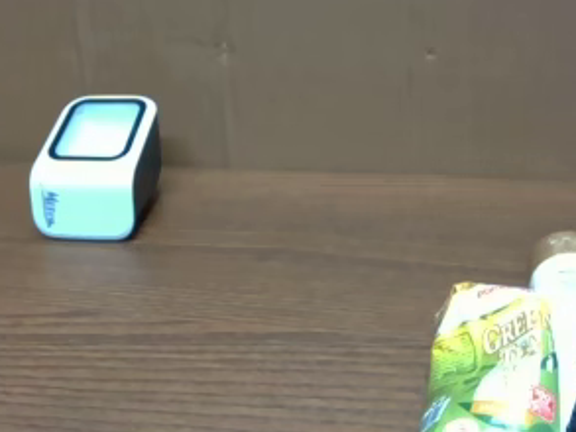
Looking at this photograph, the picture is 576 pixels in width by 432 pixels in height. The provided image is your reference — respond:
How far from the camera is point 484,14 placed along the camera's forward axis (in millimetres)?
551

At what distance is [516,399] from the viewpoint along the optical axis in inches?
11.21

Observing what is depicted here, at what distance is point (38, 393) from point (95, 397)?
0.034 metres

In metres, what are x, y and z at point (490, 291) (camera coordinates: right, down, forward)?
(0.108, 0.041, 0.352)

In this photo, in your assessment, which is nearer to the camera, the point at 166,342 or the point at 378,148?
the point at 166,342

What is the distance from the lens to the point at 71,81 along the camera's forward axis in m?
0.644

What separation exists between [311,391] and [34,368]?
6.69 inches

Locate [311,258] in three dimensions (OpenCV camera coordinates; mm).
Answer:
(17, 32, 492)

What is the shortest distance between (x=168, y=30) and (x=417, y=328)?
371 mm

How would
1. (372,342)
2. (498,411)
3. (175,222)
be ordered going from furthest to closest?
(175,222) > (372,342) > (498,411)

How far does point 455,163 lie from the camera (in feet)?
2.027

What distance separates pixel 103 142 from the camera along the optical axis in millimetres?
528

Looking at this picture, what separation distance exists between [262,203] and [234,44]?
155mm

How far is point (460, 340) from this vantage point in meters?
0.351

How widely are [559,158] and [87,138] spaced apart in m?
0.425

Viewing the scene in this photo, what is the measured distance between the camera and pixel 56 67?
2.101ft

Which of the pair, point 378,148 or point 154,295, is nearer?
point 154,295

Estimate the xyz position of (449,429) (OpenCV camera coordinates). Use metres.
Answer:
(0.068, 0.091, 0.279)

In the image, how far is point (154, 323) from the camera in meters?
0.424

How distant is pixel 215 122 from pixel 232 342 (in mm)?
295

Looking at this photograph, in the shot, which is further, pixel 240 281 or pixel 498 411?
pixel 240 281

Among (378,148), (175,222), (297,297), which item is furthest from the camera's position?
(378,148)

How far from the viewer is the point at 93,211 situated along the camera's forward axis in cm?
51.0
